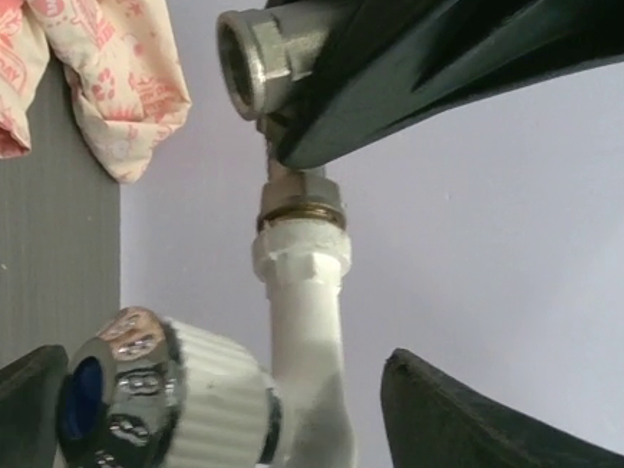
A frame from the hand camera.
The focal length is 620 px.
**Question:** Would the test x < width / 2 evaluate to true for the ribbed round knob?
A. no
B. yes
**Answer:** B

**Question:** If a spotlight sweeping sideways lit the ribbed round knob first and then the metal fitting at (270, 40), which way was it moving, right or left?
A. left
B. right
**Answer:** B

